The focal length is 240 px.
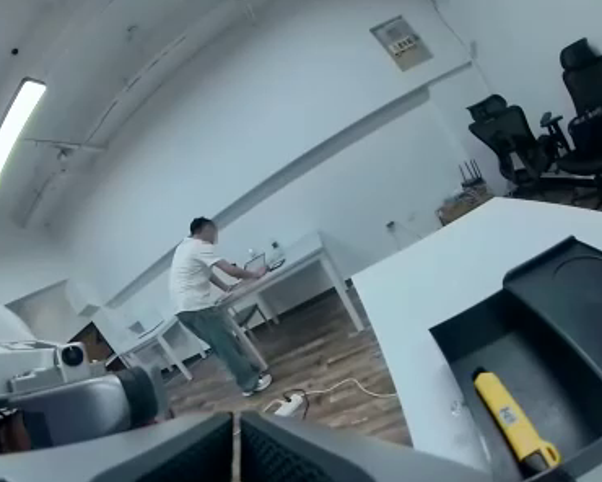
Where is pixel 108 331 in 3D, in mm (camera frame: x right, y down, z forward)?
(-2880, 1305, 2743)

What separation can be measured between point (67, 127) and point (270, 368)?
10.665ft

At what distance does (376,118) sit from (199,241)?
2.134m

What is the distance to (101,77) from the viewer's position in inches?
67.80

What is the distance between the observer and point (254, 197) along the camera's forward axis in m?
2.605

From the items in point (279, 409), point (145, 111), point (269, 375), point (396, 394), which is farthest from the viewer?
point (145, 111)

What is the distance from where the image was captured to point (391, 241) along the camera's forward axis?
107.49 inches

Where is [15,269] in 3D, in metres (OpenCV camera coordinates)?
(-3.464, 0.169, 1.710)

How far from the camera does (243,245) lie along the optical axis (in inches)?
105.81

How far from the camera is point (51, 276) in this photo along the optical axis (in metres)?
2.164

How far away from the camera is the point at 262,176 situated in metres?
2.529

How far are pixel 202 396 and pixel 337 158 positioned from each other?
108.09 inches

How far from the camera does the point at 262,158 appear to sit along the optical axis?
2492 millimetres

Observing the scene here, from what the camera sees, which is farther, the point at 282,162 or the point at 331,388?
the point at 282,162

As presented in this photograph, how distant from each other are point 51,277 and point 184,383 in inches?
93.85

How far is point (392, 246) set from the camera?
2.742 meters

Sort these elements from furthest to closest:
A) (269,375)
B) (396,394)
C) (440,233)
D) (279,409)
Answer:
(269,375) > (279,409) > (396,394) > (440,233)

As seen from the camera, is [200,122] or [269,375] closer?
[269,375]

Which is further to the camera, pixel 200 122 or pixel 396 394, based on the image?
pixel 200 122

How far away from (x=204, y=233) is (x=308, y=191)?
1.215 meters

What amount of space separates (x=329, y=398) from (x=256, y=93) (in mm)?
2729

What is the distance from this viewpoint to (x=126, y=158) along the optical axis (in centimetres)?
238.3

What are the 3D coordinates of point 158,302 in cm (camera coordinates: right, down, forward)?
(-183.1, 76.1, 271.9)
